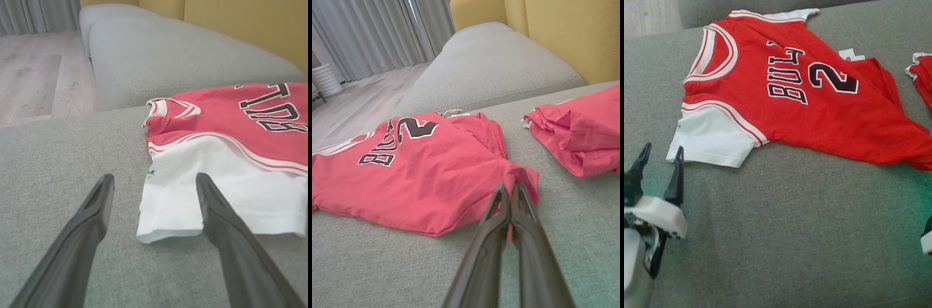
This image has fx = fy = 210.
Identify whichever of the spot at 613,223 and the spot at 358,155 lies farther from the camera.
the spot at 358,155

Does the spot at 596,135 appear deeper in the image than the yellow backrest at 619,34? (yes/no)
no

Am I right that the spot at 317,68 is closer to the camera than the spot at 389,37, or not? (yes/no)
yes

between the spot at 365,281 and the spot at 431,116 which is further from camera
the spot at 431,116

